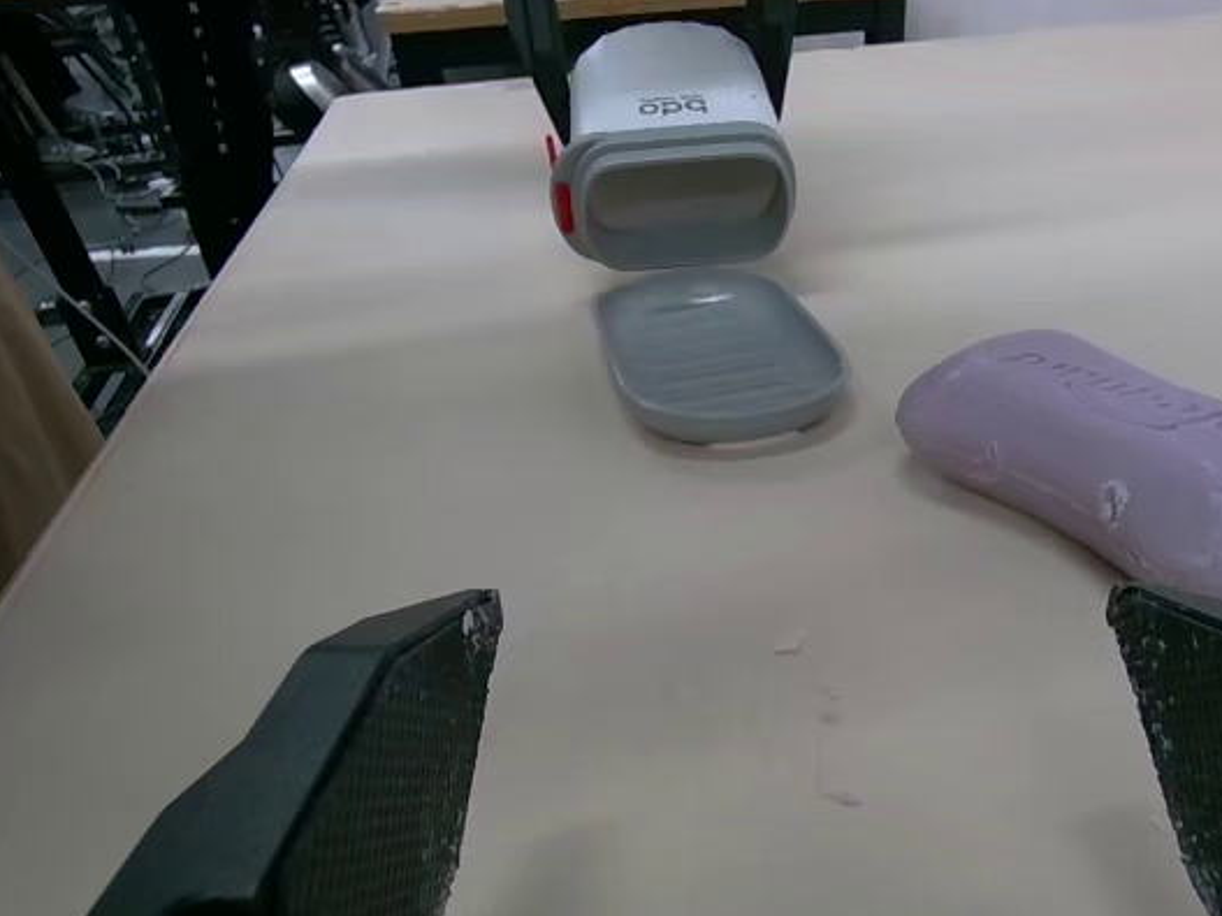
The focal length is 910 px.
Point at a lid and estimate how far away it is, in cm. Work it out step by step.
Location: (722, 360)
Edges: (614, 377), (822, 331)
Size in pixels = √((822 − 614)² + (377 − 331)²) = 213 px
Physical size ≈ 6.2 cm
Depth = focal length × physical size / size in pixels = 910 × 6.2 / 213 = 26.5 cm
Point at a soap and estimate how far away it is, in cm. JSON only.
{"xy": [1216, 499], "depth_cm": 14.4}
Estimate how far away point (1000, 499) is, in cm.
18.7
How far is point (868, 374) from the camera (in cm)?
25.5
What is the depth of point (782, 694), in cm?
15.3
